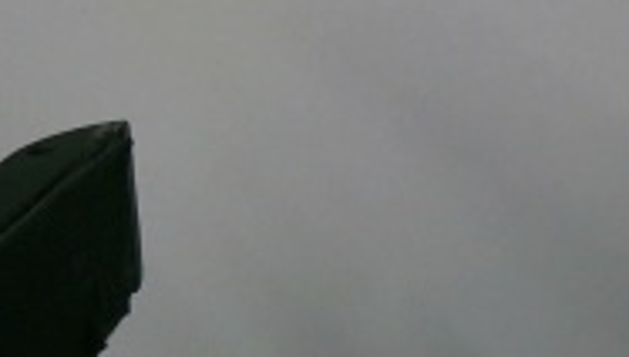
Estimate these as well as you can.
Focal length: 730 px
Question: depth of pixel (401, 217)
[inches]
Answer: 6.7in

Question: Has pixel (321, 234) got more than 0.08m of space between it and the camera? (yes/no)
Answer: yes

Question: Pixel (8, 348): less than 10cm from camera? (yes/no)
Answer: yes

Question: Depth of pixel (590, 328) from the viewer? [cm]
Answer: 15.0cm

